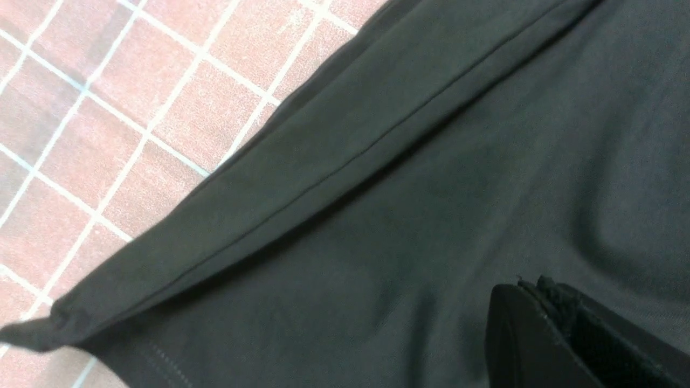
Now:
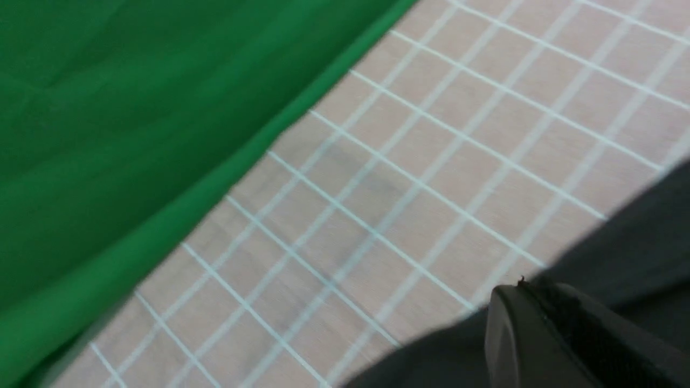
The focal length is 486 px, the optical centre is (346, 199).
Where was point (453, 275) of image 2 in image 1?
[243, 55]
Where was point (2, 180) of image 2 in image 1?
out of view
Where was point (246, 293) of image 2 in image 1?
out of view
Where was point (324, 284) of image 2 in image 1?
[76, 89]
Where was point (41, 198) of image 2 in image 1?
out of view
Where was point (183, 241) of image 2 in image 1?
out of view
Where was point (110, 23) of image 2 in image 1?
out of view
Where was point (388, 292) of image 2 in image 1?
[161, 89]
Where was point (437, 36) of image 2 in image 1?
out of view
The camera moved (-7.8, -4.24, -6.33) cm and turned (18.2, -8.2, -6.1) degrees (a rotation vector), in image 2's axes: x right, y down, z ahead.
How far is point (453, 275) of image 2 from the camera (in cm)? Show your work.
Match in image 1: (243, 55)
Lens distortion: small
Without the rotation = (243, 55) rotated by (-18.2, 8.2, 6.1) degrees = (324, 209)
Shift in x = 324 - 453 = -129 px
Pixels from centre = 324 - 346 = -22 px
Depth = (focal length * move right - pixels from centre * move ahead) / shift = (486 * (-7.8) - (-22) * (-6.33)) / (-129) = (-3790.8 - 139.26) / (-129) = -3930.06 / (-129) = 30.5 cm
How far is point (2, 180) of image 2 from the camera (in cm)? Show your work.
Match in image 1: out of view, so can't triangulate
Depth: about 24.3 cm
